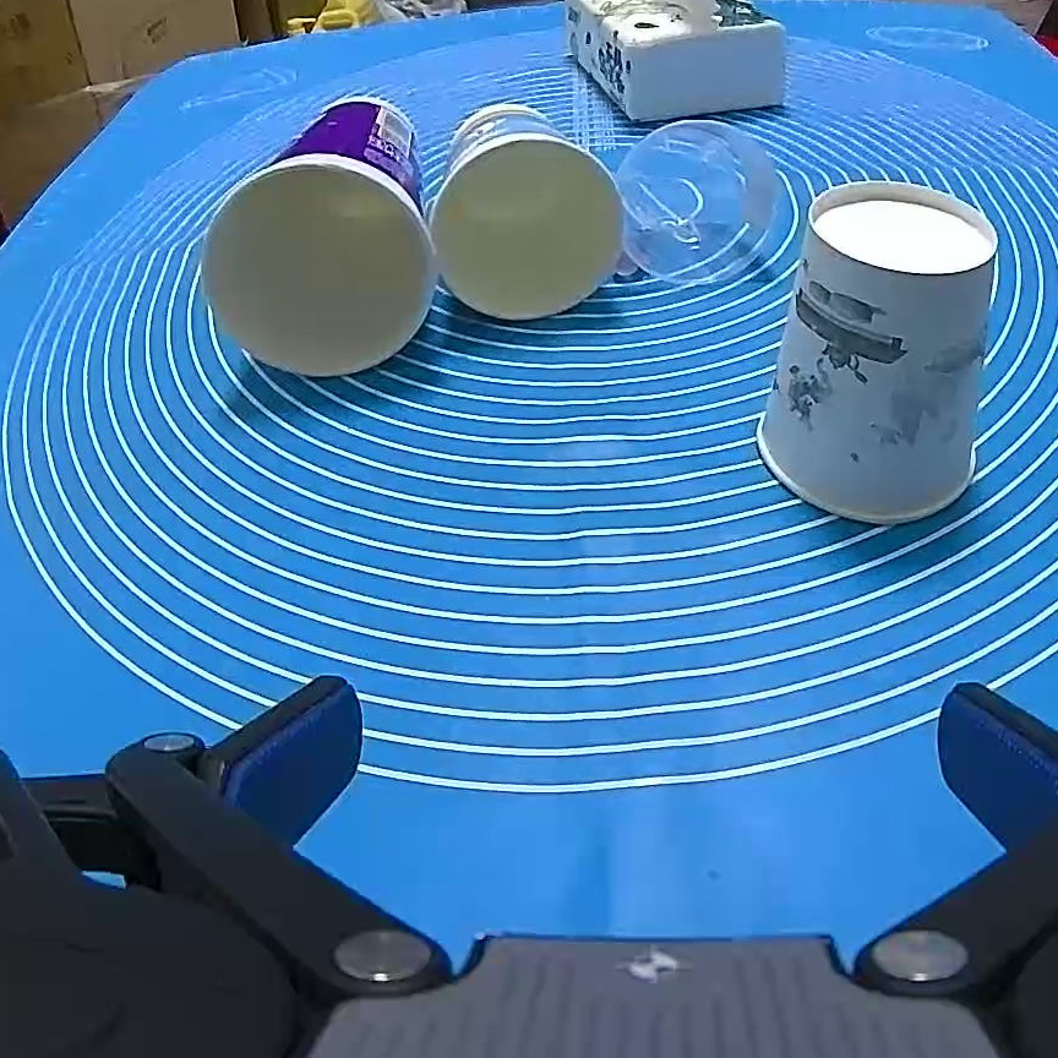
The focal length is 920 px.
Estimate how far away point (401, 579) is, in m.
0.244
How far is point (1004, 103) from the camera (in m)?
0.483
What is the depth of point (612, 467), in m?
0.274
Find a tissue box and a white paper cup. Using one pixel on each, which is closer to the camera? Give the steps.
Tissue box: at (650, 60), depth ≈ 42.6 cm
White paper cup: at (868, 419), depth ≈ 23.4 cm
Comparison: 23.4 < 42.6
Closer: white paper cup
